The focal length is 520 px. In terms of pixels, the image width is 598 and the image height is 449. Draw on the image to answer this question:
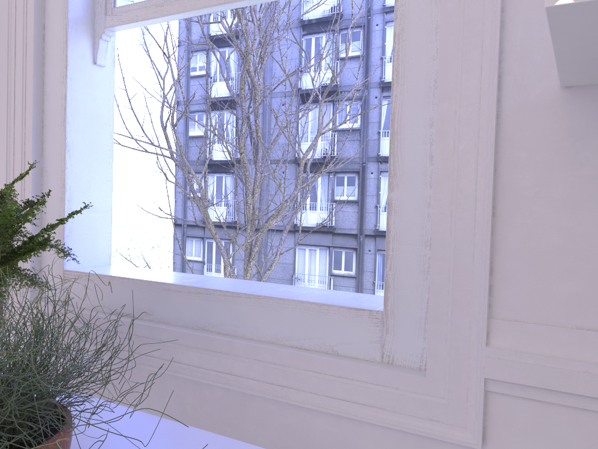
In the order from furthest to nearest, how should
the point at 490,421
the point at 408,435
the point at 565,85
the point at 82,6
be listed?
the point at 82,6, the point at 408,435, the point at 490,421, the point at 565,85

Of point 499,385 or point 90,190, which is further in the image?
point 90,190

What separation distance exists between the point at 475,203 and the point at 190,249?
4.91 metres

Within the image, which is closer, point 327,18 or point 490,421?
point 490,421

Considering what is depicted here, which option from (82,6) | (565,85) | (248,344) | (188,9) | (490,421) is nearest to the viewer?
(565,85)

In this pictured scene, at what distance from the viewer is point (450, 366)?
3.20ft

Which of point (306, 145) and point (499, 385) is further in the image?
point (306, 145)

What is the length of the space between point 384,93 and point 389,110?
160 mm

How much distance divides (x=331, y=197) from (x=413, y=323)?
3.77 meters

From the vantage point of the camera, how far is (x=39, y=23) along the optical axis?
5.21 ft

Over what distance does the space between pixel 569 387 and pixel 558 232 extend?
259 mm

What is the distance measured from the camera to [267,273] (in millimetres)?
3448

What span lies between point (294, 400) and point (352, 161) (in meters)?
3.71

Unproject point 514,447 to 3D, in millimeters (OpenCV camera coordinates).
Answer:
(386, 399, 927)

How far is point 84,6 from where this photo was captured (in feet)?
5.25

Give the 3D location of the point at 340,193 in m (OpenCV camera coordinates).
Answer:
(0.38, -0.28, 4.74)

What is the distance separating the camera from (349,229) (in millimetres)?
4704

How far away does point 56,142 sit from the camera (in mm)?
1584

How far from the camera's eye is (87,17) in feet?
5.28

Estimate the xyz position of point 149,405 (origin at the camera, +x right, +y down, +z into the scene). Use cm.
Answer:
(-39, 48, 136)

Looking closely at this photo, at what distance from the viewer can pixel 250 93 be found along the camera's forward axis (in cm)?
321

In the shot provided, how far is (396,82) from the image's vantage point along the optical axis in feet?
3.48

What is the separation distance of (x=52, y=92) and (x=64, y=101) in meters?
0.06
